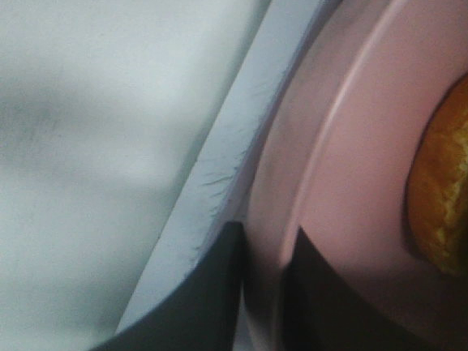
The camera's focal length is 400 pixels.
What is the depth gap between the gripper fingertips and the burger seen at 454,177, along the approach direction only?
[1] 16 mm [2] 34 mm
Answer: [2]
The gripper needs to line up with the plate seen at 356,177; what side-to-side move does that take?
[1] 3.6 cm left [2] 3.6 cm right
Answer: [2]
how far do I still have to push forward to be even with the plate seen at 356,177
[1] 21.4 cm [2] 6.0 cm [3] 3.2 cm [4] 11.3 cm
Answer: [3]
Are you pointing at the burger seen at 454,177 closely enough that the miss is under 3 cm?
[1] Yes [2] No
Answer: [2]
